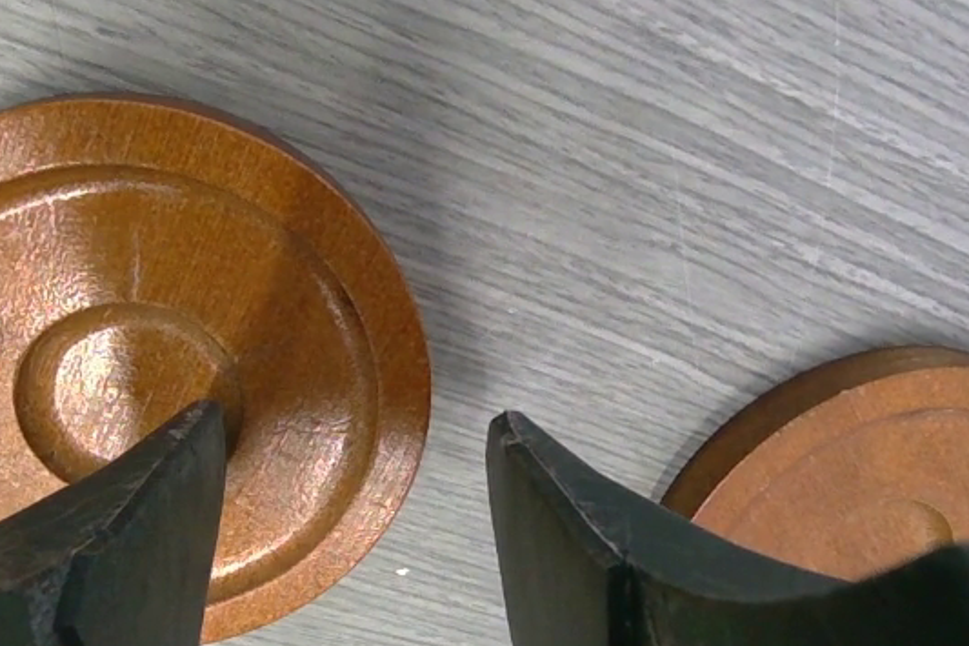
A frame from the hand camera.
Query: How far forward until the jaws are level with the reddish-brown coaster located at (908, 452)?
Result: About 0.006 m.
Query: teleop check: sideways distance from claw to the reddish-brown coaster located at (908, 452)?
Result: Right by 0.120 m.
